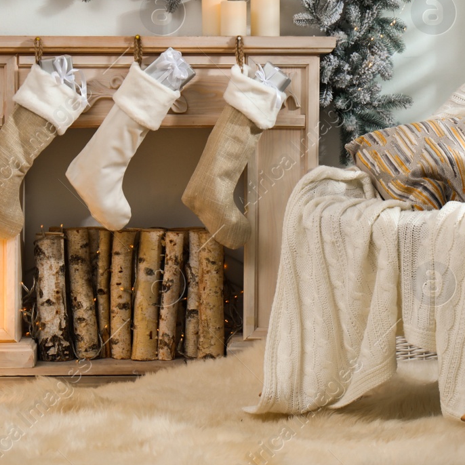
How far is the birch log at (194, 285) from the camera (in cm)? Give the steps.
Endpoints: (196, 228), (189, 358)
Real size ≈ 40.3 cm
Apparent size = √((196 − 189)² + (358 − 228)²) = 130 px
Focal length ≈ 820 px
Depth = focal length × real size / apparent size = 820 × 40.3 / 130 = 254.2 cm
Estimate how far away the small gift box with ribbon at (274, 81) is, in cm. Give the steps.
Endpoints: (257, 65), (286, 99)
Real size ≈ 13.1 cm
Apparent size = √((286 − 257)² + (99 − 65)²) = 45 px
Depth = focal length × real size / apparent size = 820 × 13.1 / 45 = 238.7 cm
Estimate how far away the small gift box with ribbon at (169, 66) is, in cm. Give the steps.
Endpoints: (158, 56), (185, 84)
Real size ≈ 11.4 cm
Apparent size = √((185 − 158)² + (84 − 56)²) = 39 px
Depth = focal length × real size / apparent size = 820 × 11.4 / 39 = 239.7 cm
